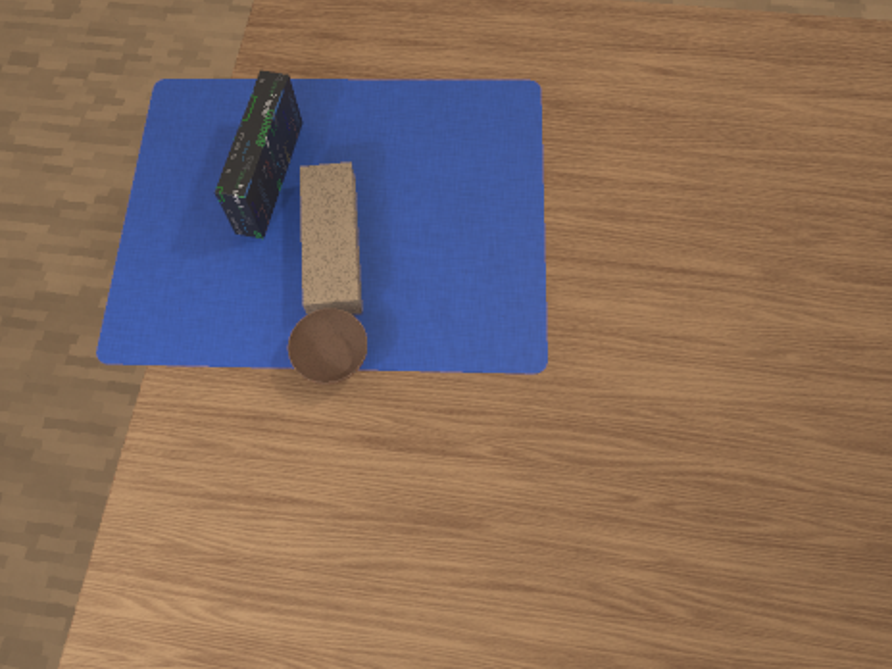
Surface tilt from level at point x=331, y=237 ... 0 degrees
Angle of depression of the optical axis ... 68 degrees
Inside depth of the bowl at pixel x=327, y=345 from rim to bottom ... 3.1 cm
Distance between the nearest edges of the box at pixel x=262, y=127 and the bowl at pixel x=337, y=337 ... 13.1 cm
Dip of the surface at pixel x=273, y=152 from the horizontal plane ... 90 degrees
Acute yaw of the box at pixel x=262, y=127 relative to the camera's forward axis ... 14 degrees
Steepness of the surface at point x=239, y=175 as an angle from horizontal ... 1 degree
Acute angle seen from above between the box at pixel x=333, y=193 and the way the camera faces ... 3 degrees
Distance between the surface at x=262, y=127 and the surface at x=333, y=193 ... 10.9 cm
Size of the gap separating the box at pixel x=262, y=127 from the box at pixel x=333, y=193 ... 2.8 cm
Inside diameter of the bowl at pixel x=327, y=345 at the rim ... 8.5 cm
